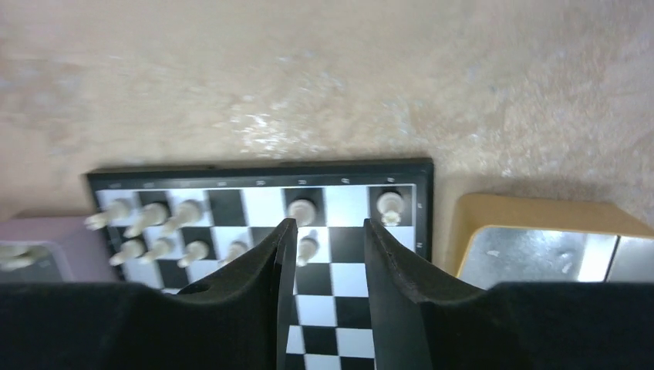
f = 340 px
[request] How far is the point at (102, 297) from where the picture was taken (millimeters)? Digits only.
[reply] 33
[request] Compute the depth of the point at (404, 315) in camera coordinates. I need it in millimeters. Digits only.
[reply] 65
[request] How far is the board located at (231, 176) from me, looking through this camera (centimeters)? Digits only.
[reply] 25.2
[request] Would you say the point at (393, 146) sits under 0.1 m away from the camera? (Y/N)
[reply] N
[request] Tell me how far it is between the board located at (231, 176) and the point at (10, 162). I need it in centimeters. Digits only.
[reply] 22.3
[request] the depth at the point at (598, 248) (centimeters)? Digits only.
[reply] 24.0
